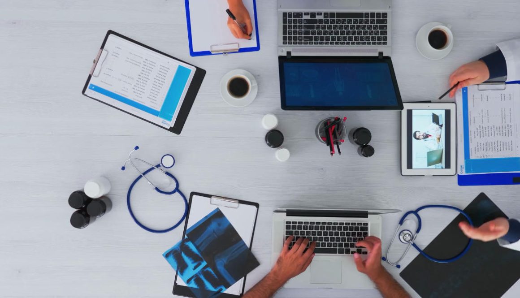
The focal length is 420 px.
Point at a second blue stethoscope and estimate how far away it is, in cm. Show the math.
Pixel: (412, 236)
Endpoints: (389, 245), (472, 223)
Size in pixels = sqrt((472 - 389)**2 + (245 - 223)**2) = 86 px
True size ~ 28.2 cm
Distance from the camera = focal length * true size / size in pixels = 420 * 28.2 / 86 = 137.7 cm
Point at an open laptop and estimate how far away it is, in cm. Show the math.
Pixel: (328, 243)
Endpoints: (273, 236), (366, 252)
Size in pixels = sqrt((366 - 273)**2 + (252 - 236)**2) = 94 px
True size ~ 30.9 cm
Distance from the camera = focal length * true size / size in pixels = 420 * 30.9 / 94 = 138.1 cm
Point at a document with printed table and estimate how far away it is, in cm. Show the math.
Pixel: (144, 81)
Endpoints: (94, 61), (192, 102)
Size in pixels = sqrt((192 - 94)**2 + (102 - 61)**2) = 106 px
True size ~ 35.0 cm
Distance from the camera = focal length * true size / size in pixels = 420 * 35.0 / 106 = 138.7 cm
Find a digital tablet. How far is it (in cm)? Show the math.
Pixel: (428, 139)
Endpoints: (427, 175), (428, 103)
Size in pixels = sqrt((428 - 427)**2 + (175 - 103)**2) = 72 px
True size ~ 23.5 cm
Distance from the camera = focal length * true size / size in pixels = 420 * 23.5 / 72 = 137.1 cm
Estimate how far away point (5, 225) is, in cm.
137.2
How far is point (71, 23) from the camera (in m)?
1.368
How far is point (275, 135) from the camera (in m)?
1.320
